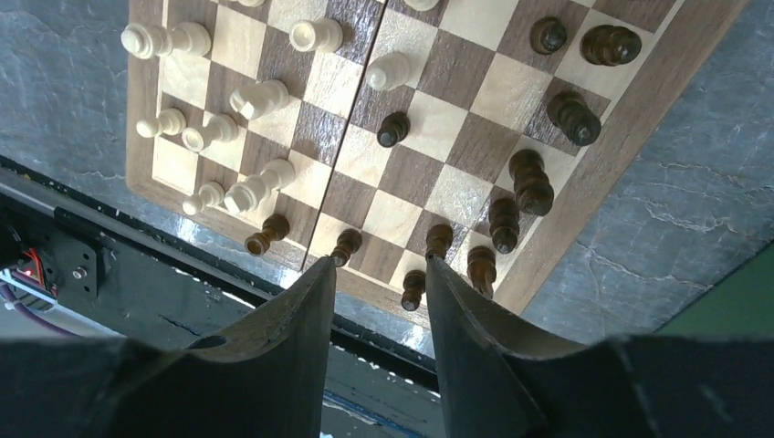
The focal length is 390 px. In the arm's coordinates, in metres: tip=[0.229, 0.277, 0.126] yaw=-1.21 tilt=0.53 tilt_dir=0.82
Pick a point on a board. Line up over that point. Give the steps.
Board: pixel (412, 186)
Going straight down, the gripper lands at: (419, 189)
Offset right in the picture ~ -0.005 m
Offset up in the picture ~ 0.002 m
Picture right, in the arm's axes = (cos(yaw), sin(yaw)) = (cos(-1.21), sin(-1.21)) = (0.353, -0.936)
Picture up, in the arm's axes = (-sin(yaw), cos(yaw)) = (0.936, 0.353)
Move = offset right * picture right + offset up * picture up = -0.005 * (0.353, -0.936) + 0.002 * (0.936, 0.353) = (0.000, 0.005) m
New position = tip + move = (0.229, 0.277) + (0.000, 0.005) = (0.229, 0.282) m
Distance to move = sqrt(0.000**2 + 0.005**2) = 0.005 m
Lined up already (within 0.02 m)? 0.005 < 0.02, so yes
